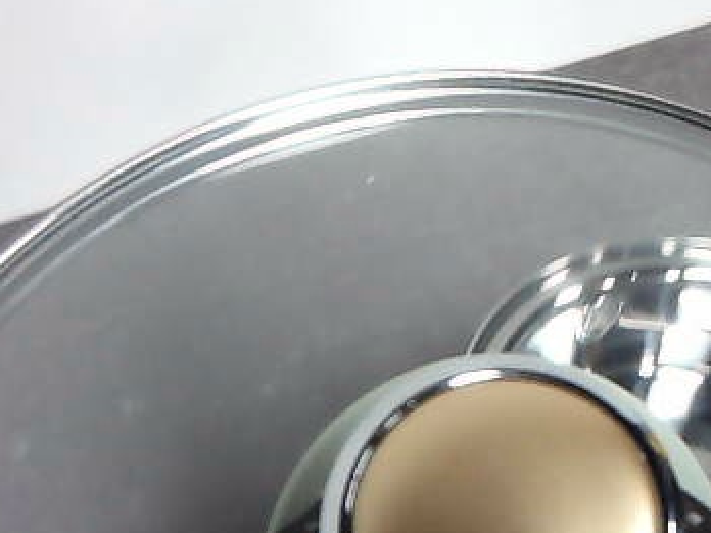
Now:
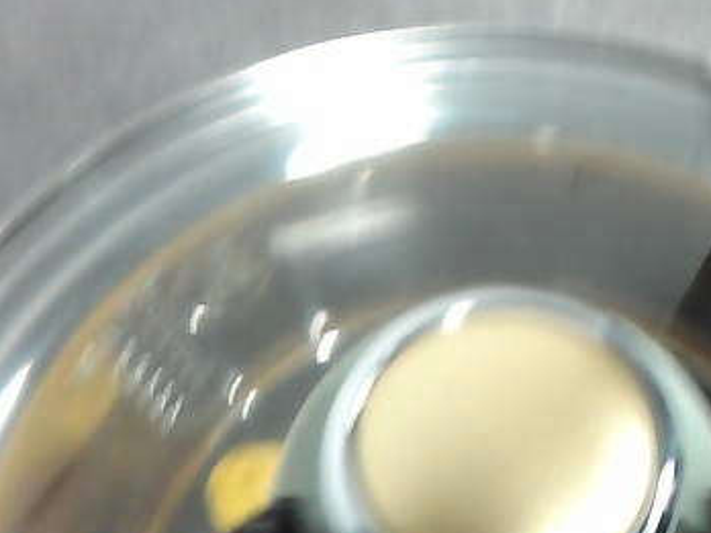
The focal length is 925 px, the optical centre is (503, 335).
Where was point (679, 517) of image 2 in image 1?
moved
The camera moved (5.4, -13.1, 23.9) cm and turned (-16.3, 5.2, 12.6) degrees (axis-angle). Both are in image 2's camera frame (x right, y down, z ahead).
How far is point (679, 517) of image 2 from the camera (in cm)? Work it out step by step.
Same point in image 1: it moved, so can't triangulate
Depth by eye ≈ 12.1 cm
